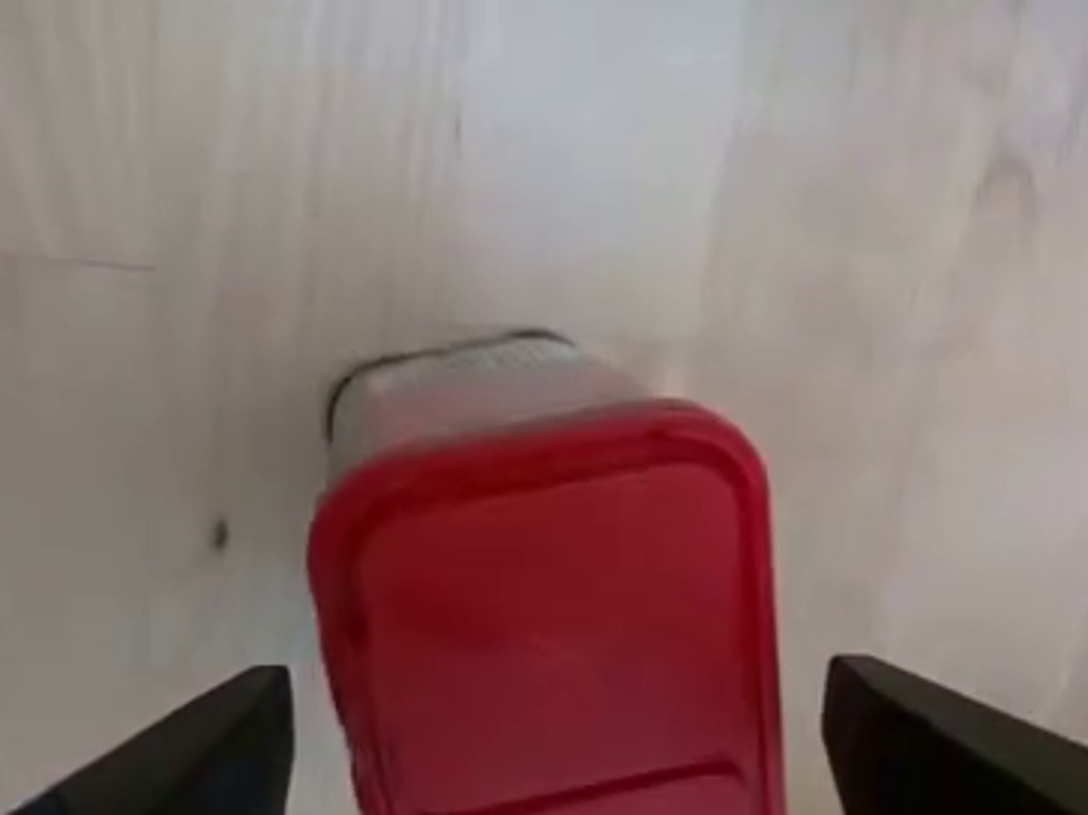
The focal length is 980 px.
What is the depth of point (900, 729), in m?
0.092
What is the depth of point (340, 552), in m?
0.094
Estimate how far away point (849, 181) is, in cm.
16.7
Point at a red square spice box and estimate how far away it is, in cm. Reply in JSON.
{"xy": [549, 690], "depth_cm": 9.9}
